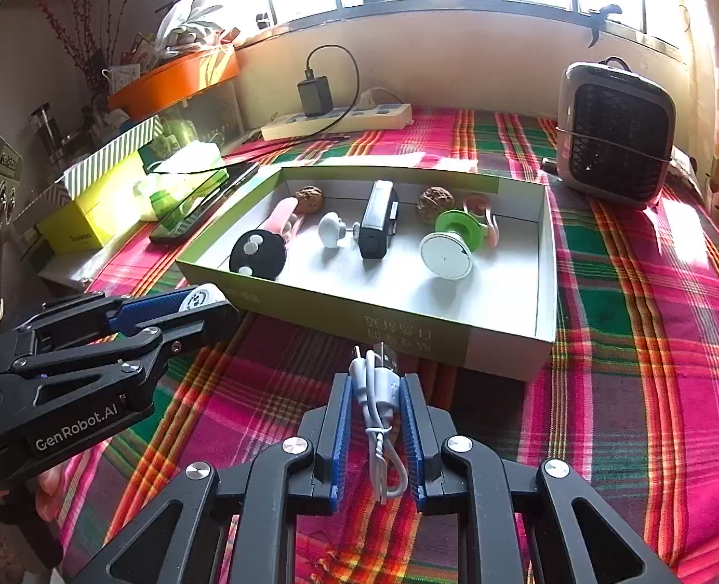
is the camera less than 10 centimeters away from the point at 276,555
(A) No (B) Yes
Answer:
B
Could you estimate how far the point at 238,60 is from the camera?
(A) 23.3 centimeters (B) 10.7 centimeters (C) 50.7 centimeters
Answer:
C
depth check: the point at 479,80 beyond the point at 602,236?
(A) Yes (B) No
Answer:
A
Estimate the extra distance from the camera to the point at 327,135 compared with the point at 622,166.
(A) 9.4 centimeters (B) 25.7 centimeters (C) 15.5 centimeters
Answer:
B
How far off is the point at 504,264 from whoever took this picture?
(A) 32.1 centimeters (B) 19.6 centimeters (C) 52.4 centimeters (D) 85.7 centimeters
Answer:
B
